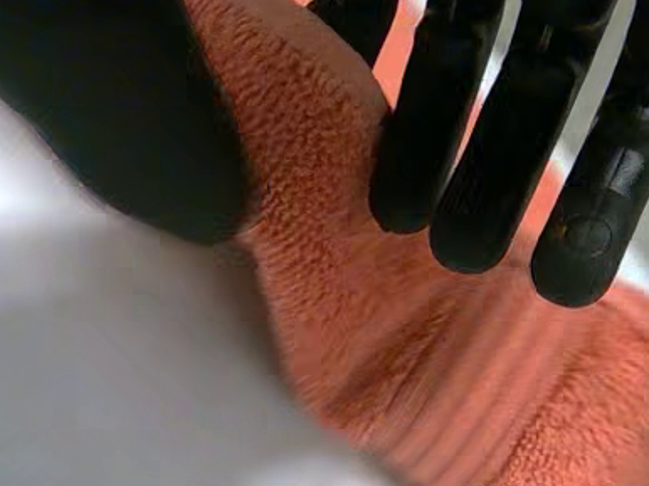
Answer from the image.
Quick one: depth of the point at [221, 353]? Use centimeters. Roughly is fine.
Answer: 18 cm
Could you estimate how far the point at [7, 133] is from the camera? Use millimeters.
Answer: 175 mm
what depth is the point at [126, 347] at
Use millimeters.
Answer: 160 mm
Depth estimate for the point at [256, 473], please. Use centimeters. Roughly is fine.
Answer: 16 cm
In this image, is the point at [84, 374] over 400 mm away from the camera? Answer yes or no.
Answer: no
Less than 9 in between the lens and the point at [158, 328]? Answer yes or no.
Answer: yes
